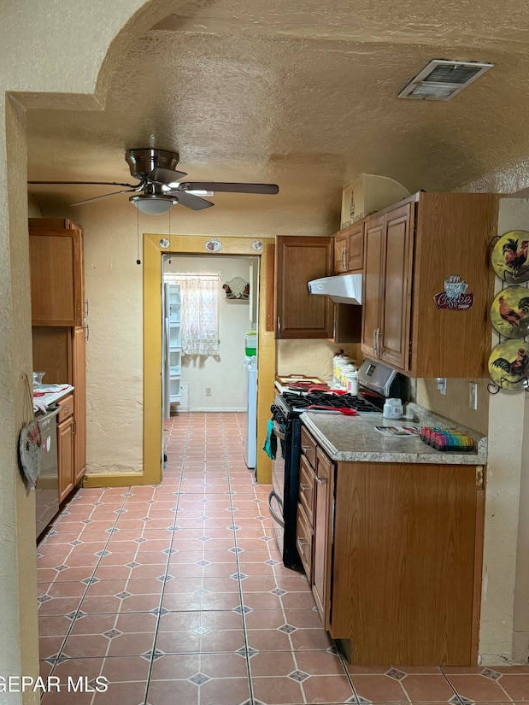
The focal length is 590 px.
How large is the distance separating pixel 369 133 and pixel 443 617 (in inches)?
87.5

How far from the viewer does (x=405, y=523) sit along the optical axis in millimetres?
2607

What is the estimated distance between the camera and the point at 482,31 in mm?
1624

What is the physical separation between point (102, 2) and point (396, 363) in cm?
201

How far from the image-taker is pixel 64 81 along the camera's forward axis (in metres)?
1.24

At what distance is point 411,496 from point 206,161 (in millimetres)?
2186

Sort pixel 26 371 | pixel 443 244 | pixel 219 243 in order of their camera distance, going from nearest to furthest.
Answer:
pixel 26 371, pixel 443 244, pixel 219 243

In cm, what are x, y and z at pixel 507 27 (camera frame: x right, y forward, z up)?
(65, 160, 87)

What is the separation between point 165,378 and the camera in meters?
7.39

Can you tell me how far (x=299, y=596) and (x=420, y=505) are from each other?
3.42ft

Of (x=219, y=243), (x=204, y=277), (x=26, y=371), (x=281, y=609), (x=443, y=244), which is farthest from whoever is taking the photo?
(x=204, y=277)

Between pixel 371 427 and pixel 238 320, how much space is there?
5.30 metres

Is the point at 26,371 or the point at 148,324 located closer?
the point at 26,371

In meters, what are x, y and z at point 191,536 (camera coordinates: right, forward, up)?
(-0.50, 4.01, -1.24)

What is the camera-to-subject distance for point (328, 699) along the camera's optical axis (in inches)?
93.5

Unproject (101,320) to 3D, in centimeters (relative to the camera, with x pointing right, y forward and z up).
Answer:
(-138, 500, 27)

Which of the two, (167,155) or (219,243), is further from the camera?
(219,243)

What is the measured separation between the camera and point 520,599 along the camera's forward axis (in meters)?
2.65

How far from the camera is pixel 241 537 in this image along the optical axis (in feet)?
13.2

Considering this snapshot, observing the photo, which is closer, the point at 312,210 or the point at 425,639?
the point at 425,639

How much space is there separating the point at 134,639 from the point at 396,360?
180 cm

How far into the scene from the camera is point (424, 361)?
8.32 feet

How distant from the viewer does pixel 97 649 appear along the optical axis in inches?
106
